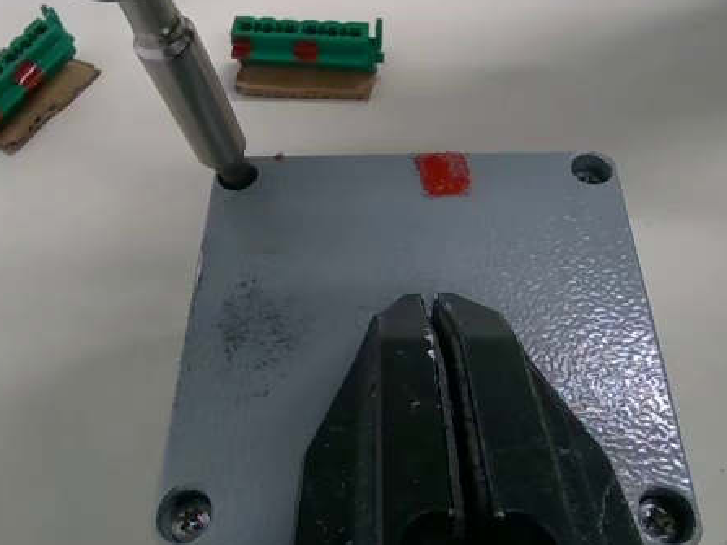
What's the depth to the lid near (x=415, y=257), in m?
about 0.101 meters
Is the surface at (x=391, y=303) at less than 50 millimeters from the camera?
no
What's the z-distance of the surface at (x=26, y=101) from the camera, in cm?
about 19.6 centimeters
